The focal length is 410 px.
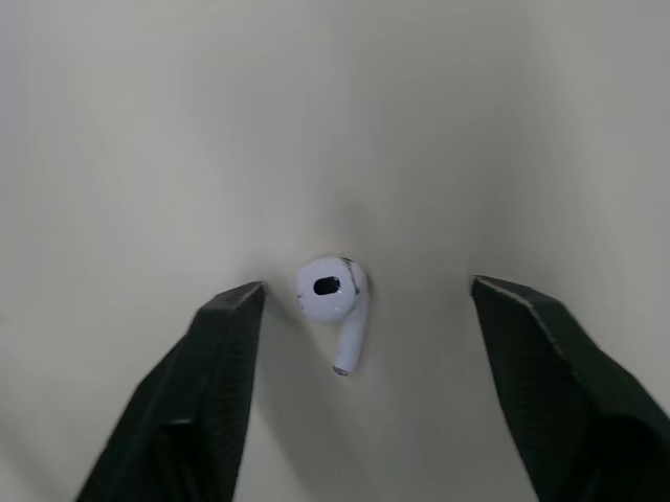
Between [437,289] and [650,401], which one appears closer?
[650,401]

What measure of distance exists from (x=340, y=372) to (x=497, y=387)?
45 mm

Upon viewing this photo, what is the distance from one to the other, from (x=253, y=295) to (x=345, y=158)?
0.139 feet

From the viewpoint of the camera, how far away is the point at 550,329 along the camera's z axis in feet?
0.23

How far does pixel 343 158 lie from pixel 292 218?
2.1 cm

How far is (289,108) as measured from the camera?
0.346 feet

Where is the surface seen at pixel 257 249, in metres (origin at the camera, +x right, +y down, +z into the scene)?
(-0.022, -0.001, 0.112)

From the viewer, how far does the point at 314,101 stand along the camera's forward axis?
10.5 centimetres

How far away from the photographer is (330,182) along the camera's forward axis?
4.27 inches

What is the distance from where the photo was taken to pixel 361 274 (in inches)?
4.40

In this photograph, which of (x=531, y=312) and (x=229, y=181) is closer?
(x=531, y=312)

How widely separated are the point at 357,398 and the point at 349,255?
0.04m

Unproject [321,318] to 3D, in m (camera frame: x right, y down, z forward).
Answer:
(-0.004, 0.017, 0.109)

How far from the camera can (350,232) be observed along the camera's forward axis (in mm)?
111

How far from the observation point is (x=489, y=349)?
95mm

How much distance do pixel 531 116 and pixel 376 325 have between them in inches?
2.72

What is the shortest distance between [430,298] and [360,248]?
24 millimetres

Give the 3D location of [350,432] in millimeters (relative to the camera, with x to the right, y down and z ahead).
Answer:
(4, 54, 123)

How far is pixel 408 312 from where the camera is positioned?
0.377ft

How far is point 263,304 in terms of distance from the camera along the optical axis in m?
0.11

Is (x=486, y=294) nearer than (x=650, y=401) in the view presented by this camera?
No
